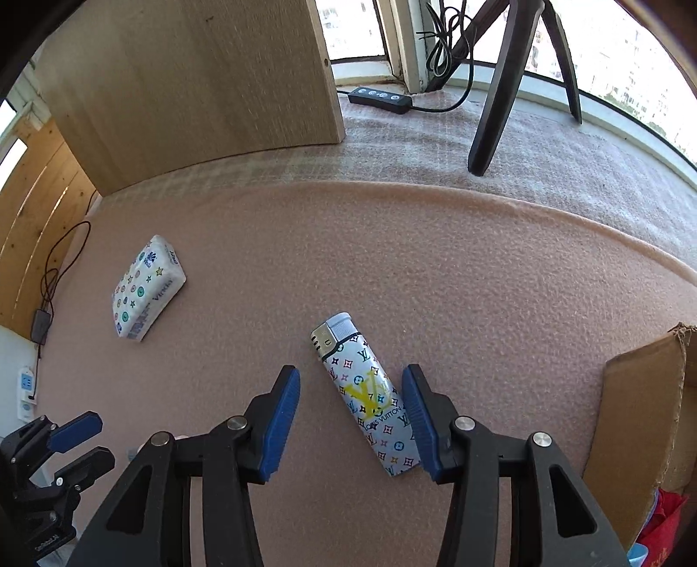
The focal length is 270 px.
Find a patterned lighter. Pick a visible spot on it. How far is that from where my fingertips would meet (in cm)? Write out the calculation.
Where the fingertips would meet: pixel (352, 377), depth ≈ 12.9 cm
Patterned lighter: pixel (376, 406), depth ≈ 11.2 cm
Ahead = object depth − fingertip depth = 11.2 − 12.9 = -1.7 cm
Right of the fingertips ≈ 1.0 cm
Down from the fingertips ≈ 0.9 cm
Total distance = √(ahead² + right² + down²) = √((-1.7)² + 1.0² + 0.9²) = 2.2 cm
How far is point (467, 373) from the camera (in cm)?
11.8
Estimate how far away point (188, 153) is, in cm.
23.5
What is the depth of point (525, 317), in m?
0.119
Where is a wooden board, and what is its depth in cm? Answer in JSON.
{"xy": [218, 89], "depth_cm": 16.1}
